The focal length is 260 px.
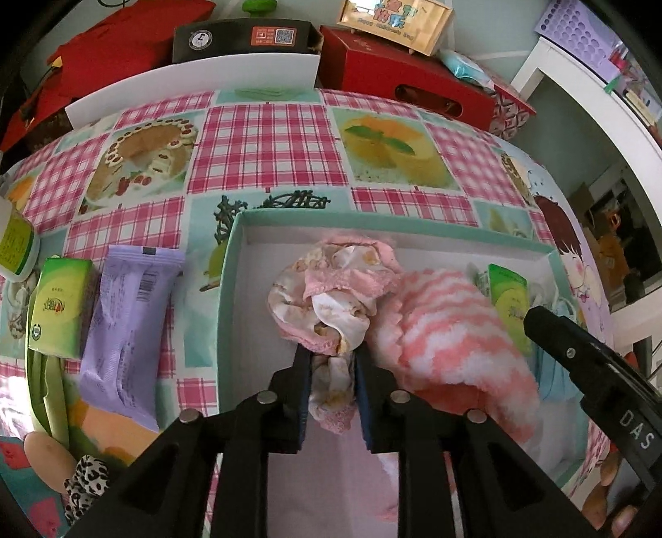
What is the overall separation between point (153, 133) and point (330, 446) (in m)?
0.29

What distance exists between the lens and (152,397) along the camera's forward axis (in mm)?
100

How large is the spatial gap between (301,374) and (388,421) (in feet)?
0.12

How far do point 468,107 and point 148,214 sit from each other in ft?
1.73

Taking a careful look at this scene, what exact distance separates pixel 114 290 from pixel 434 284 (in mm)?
181

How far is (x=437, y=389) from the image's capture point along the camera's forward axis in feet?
0.31

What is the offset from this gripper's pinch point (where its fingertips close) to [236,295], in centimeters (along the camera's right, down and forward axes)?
(-5.0, -2.9, 0.1)

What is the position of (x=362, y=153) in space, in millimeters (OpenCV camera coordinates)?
(29, -116, 202)

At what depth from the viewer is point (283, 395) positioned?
0.268 ft

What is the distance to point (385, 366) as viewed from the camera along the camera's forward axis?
107 mm

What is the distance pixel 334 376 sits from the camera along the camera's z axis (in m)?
0.11

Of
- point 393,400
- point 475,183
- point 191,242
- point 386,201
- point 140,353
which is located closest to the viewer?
point 393,400

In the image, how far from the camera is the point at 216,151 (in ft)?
0.57

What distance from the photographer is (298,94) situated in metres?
0.22

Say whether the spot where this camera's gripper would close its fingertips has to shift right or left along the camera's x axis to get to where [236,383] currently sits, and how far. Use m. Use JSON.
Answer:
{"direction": "left", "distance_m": 0.047}

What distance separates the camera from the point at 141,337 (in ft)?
0.34

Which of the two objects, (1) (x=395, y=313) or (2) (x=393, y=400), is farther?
(1) (x=395, y=313)

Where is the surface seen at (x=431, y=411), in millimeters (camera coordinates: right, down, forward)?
(33, 41, 70)

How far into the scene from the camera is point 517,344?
5.21 inches

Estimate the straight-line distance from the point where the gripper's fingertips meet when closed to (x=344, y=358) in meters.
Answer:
0.02

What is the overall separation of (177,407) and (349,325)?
102mm

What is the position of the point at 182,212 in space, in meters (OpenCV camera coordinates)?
(-0.102, -0.050, 0.149)

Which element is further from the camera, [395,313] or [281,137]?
[281,137]

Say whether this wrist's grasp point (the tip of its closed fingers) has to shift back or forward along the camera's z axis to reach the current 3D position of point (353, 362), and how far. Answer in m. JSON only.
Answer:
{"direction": "back", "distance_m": 0.022}

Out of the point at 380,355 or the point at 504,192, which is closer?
the point at 380,355

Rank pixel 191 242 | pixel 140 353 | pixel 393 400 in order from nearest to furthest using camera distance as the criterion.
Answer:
pixel 393 400 → pixel 140 353 → pixel 191 242

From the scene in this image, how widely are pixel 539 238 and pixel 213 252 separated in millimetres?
340
